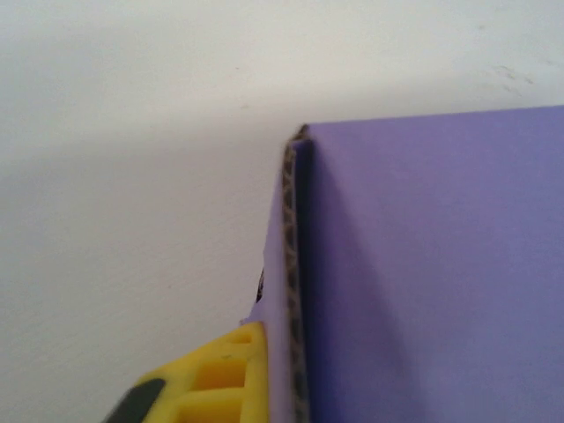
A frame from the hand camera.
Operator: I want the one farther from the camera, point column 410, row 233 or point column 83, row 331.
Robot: Point column 410, row 233.
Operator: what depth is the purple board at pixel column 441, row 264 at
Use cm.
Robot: 14.8 centimeters.
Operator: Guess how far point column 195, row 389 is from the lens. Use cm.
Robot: 6.2 centimeters.
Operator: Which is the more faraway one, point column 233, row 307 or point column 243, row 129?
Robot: Point column 243, row 129.
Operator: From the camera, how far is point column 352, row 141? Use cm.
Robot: 17.2 centimeters.
